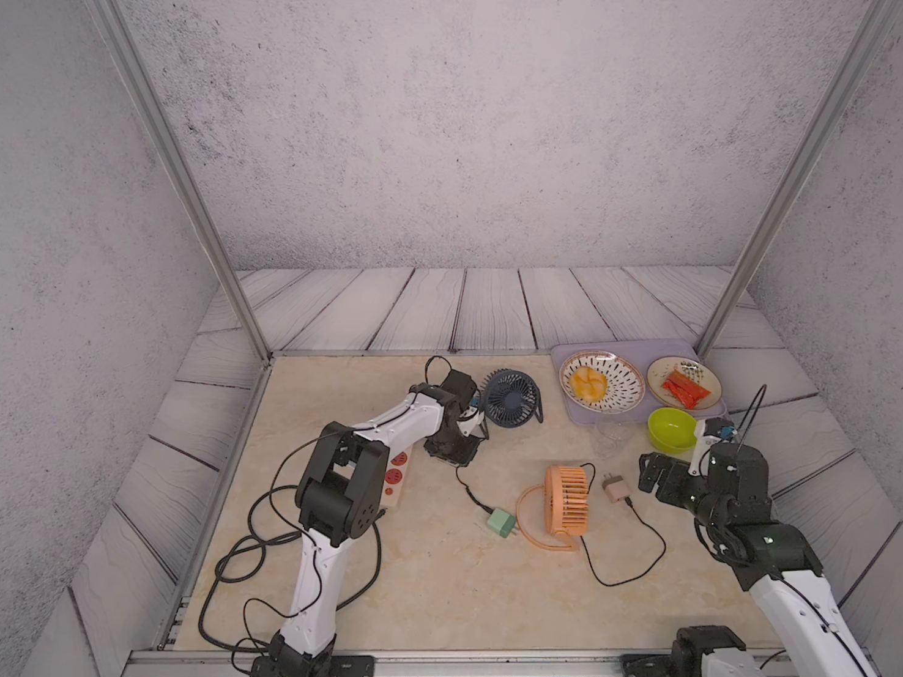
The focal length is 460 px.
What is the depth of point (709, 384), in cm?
113.6
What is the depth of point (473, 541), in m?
0.905
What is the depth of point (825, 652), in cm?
44.7
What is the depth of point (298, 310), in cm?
117.2
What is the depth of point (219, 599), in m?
0.838
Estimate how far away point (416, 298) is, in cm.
113.9
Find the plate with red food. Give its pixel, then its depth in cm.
(678, 382), 113.1 cm
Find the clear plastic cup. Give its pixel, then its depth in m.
(612, 433), 1.038 m
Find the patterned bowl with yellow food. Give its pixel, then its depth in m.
(602, 381), 1.122 m
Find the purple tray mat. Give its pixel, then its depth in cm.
(646, 353), 122.0 cm
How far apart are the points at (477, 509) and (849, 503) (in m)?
0.660
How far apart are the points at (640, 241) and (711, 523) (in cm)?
66.2
